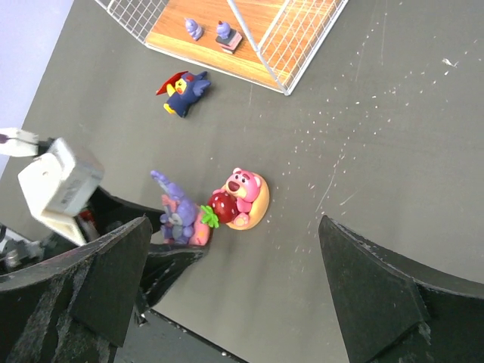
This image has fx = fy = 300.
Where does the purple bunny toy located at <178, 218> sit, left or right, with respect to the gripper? Left
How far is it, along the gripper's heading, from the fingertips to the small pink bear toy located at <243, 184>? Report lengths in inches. 4.2 in
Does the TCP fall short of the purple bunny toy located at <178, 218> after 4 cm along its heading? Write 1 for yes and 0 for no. 1
